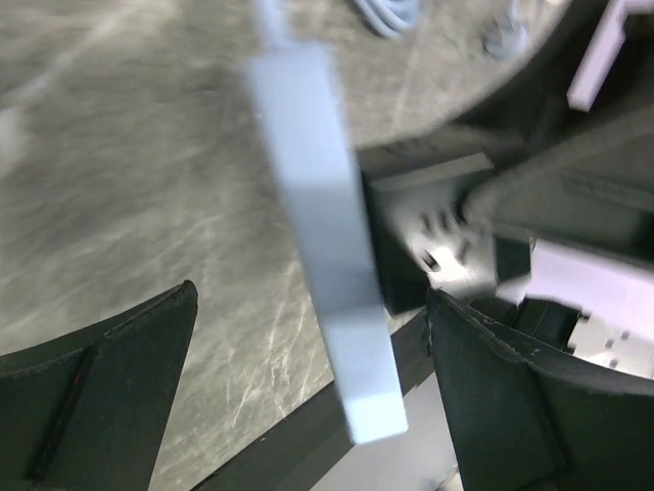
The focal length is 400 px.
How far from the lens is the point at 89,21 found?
0.538 ft

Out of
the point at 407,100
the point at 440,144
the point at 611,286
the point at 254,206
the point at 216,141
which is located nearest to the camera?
the point at 440,144

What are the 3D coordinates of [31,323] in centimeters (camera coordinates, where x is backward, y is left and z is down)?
(-18.3, 13.6, 3.5)

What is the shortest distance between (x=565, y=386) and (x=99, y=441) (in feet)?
0.312

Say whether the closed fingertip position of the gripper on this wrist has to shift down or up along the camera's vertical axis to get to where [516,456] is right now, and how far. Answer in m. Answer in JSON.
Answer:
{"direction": "down", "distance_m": 0.023}

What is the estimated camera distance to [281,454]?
0.360 metres

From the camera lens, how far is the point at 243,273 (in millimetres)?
267

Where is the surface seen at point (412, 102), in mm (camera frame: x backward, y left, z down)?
(-345, -75, -126)

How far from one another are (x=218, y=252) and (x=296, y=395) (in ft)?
0.564

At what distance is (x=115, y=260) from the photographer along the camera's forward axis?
0.664 ft

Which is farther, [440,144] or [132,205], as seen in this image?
[132,205]

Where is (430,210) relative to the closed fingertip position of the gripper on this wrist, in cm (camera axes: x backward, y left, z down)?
(1.1, -4.2, -3.1)

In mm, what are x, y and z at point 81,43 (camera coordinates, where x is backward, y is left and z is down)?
(-164, 101, -85)

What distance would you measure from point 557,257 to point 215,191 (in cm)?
72.9

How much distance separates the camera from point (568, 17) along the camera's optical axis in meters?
0.184

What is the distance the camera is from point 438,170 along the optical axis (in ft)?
0.444

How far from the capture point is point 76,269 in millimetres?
190

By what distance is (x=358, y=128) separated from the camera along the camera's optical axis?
304 mm

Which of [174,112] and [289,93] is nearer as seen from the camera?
[289,93]

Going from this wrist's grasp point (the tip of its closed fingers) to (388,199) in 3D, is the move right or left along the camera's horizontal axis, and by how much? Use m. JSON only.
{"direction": "right", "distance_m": 0.027}

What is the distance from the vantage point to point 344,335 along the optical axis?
157 millimetres

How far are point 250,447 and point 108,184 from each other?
24.3 centimetres

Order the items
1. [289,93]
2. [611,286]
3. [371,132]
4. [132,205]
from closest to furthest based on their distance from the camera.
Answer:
1. [289,93]
2. [132,205]
3. [371,132]
4. [611,286]

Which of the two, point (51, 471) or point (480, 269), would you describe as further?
point (480, 269)

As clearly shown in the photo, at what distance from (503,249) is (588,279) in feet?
2.343

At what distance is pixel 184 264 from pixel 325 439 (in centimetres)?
26.8

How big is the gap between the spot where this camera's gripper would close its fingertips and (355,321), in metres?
0.021
